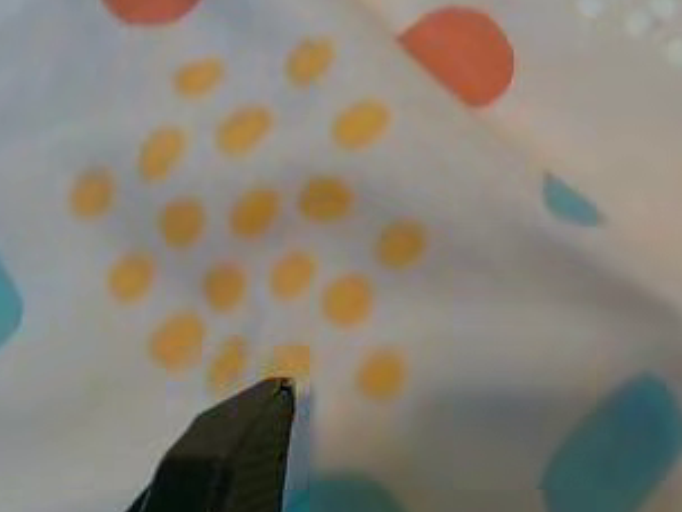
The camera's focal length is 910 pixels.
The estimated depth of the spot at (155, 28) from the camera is 135 mm.
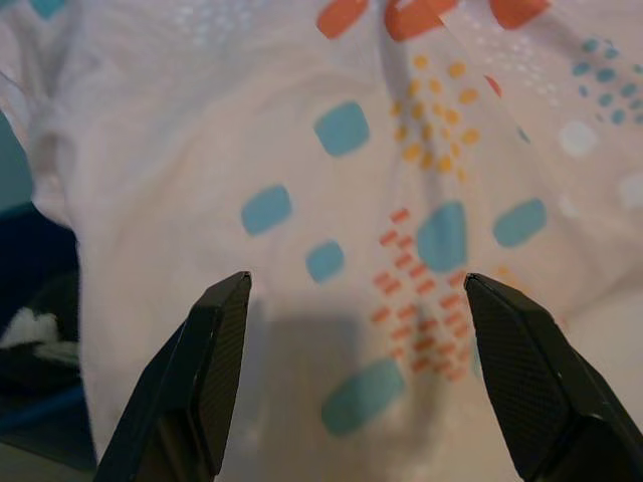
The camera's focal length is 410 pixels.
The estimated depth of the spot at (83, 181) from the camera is 168 mm.
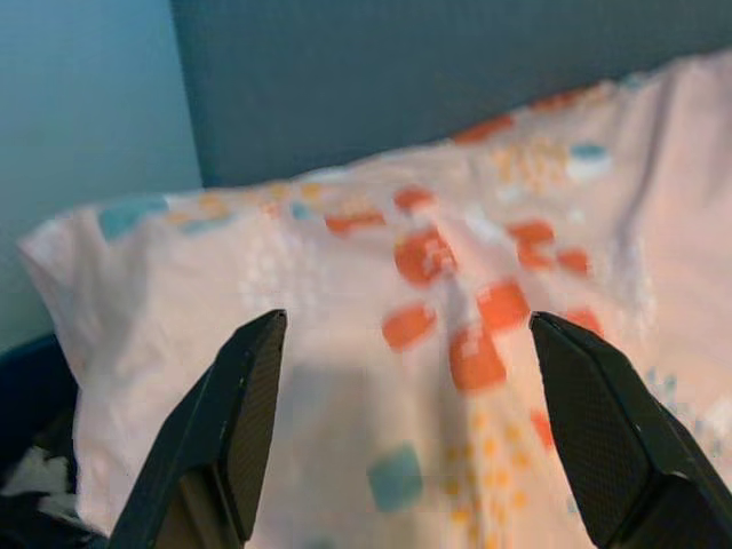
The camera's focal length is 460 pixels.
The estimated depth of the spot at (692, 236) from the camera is 283 mm.
